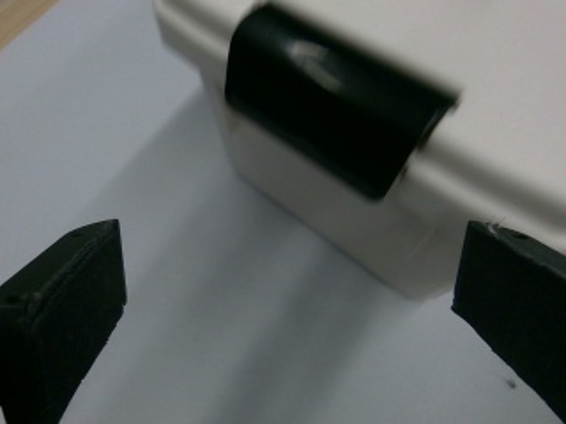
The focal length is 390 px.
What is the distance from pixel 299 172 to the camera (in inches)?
7.73

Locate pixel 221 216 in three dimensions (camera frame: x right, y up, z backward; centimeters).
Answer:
(-4.1, -0.3, -25.3)

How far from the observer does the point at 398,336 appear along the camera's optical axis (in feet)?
0.727

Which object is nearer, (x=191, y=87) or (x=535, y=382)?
(x=535, y=382)

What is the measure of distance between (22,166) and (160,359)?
0.595 feet

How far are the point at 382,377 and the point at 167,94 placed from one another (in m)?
0.248

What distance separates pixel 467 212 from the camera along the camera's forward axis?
0.393 ft

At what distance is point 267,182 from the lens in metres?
0.238

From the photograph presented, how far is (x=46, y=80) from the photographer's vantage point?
1.013 ft

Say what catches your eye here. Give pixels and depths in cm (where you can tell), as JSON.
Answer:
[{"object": "latch", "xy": [333, 106]}, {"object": "box wall", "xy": [377, 239], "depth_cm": 19.4}]

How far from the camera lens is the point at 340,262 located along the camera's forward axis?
238 mm

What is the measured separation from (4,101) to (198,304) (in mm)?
244

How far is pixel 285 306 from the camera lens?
0.229 m

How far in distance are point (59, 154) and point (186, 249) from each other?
0.428 ft

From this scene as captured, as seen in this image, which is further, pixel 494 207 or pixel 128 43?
pixel 128 43

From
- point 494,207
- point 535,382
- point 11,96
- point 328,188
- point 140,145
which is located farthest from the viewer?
point 11,96

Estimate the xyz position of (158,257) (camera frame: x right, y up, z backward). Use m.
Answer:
(-0.080, -0.029, -0.243)

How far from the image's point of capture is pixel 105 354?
0.719ft
